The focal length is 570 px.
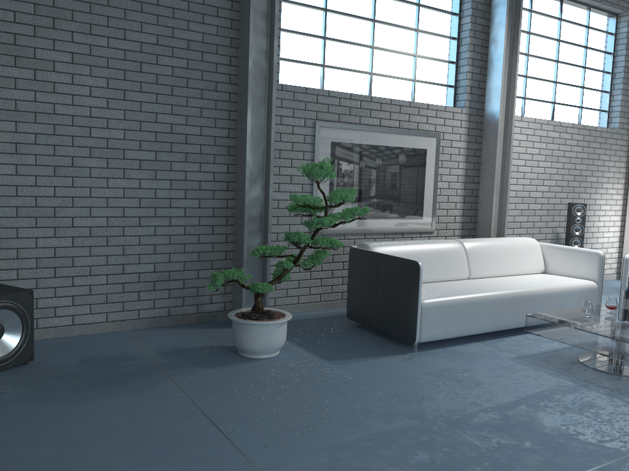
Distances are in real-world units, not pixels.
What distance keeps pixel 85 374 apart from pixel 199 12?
278 cm

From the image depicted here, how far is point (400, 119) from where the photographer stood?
5508 mm

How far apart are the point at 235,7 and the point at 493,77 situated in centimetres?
281

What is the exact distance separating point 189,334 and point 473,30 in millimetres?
4197

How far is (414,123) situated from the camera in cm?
561

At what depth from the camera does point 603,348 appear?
12.2ft

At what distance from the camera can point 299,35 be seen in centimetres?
507

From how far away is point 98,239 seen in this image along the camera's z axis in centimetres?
418

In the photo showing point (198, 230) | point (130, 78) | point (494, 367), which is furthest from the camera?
point (198, 230)

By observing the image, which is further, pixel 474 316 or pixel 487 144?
pixel 487 144

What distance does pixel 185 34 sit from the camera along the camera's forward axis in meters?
4.35

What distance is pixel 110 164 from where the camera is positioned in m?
4.17

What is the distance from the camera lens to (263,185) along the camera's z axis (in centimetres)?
459

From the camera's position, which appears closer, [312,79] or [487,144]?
[312,79]

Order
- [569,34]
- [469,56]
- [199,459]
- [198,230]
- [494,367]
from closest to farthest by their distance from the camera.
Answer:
1. [199,459]
2. [494,367]
3. [198,230]
4. [469,56]
5. [569,34]

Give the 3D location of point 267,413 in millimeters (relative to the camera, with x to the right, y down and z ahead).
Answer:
(-240, 920, 2930)

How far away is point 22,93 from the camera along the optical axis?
3824 mm

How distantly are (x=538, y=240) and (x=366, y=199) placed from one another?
2624 mm

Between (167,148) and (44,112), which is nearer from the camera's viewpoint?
(44,112)

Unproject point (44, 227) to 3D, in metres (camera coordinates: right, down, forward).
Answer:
(-1.89, -0.06, 3.98)

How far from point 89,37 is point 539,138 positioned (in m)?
4.95

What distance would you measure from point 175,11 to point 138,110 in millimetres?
813

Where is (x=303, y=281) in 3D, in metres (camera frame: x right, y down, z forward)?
(-0.10, 0.42, 5.13)
